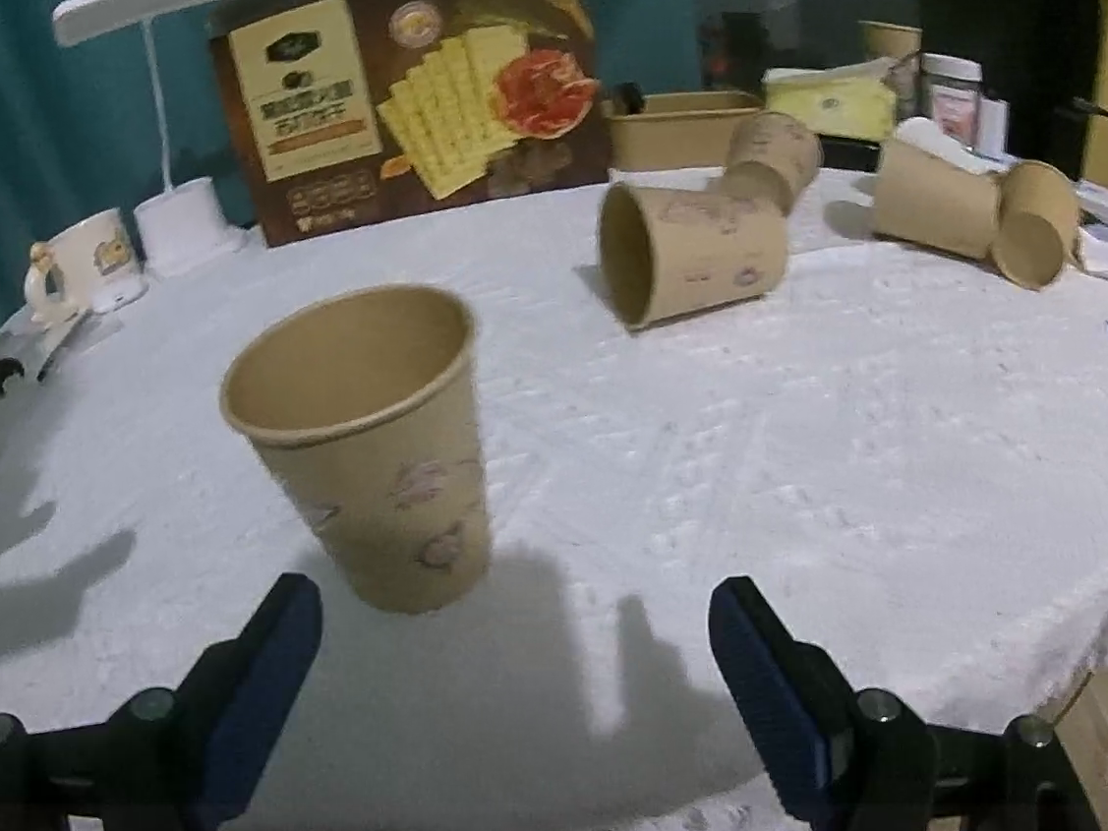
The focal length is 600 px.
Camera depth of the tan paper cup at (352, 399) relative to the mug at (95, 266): closer.
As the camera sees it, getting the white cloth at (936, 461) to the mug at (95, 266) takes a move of 23 in left, 7 in up and 12 in forward.
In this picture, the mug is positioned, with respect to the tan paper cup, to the left.
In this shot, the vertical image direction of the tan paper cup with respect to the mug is down.
